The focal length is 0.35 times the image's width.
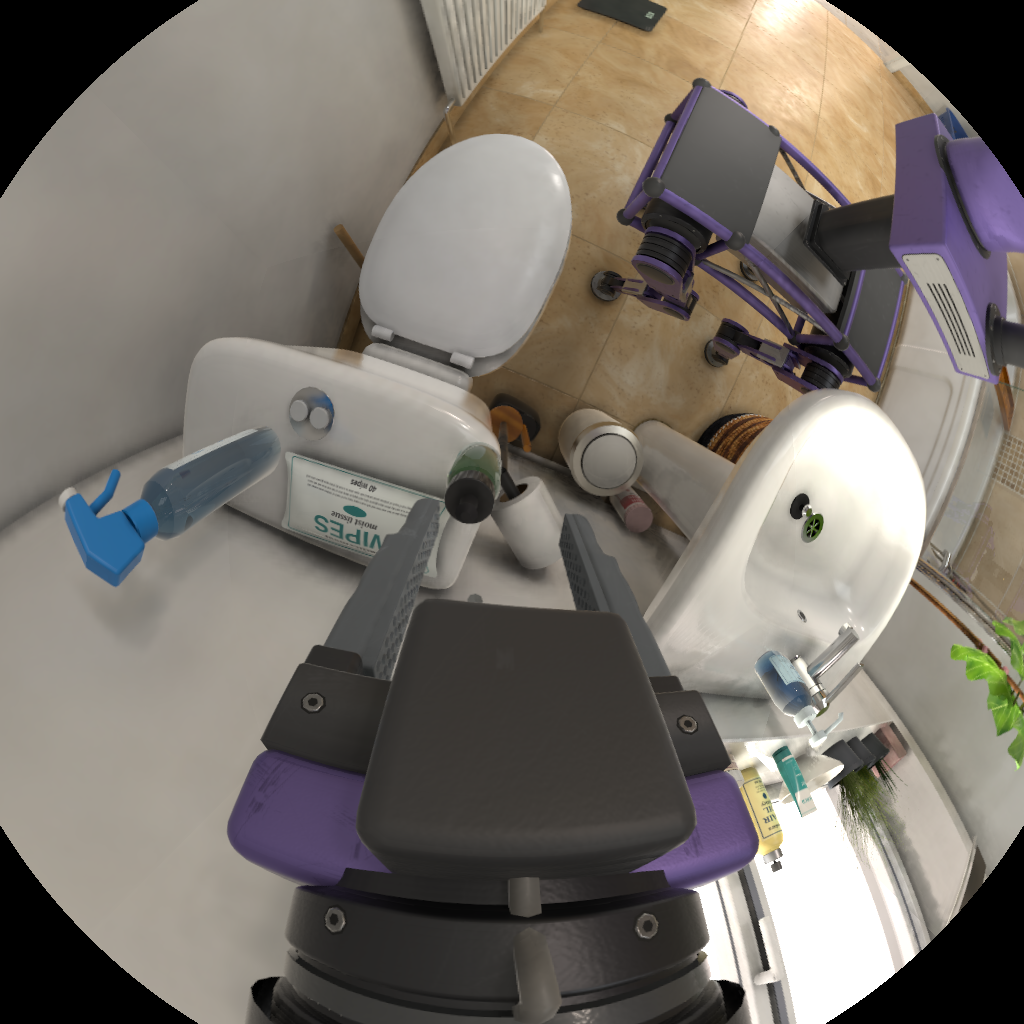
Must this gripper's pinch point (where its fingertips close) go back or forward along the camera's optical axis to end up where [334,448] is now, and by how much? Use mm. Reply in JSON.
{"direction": "forward", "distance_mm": 139}

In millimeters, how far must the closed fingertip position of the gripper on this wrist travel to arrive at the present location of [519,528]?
283

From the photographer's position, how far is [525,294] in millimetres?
550

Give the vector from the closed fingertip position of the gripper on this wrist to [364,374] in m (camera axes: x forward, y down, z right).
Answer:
(0.124, -0.129, -0.128)

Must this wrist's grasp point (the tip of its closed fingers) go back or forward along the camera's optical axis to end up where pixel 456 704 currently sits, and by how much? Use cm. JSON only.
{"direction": "back", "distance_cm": 13.5}

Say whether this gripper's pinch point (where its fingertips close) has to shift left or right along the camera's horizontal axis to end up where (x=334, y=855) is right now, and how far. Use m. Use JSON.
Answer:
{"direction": "left", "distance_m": 0.017}

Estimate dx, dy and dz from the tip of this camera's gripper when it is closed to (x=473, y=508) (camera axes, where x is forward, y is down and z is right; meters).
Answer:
(0.048, -0.007, -0.018)

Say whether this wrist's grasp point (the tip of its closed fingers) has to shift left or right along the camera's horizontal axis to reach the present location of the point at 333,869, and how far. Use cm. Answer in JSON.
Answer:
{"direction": "left", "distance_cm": 1.7}

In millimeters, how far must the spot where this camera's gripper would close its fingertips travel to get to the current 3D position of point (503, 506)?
280

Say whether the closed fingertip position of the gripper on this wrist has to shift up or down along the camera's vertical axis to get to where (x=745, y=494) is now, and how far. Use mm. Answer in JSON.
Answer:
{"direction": "up", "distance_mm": 22}

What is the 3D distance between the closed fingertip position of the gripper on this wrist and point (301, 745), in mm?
134

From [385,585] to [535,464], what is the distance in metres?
0.980

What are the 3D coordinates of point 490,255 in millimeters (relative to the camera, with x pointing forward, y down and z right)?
(516, -443, -37)

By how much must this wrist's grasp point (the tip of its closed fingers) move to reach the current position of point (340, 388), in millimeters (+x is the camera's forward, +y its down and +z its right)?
(116, -115, -148)

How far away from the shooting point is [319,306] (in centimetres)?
67.3

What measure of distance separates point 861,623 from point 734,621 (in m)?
0.410

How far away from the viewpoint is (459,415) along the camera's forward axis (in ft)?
1.012

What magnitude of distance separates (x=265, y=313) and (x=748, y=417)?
1255 mm

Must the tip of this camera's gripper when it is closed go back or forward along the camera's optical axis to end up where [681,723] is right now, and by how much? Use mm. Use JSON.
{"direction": "back", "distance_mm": 115}

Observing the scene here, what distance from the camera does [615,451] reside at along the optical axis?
2.642 ft
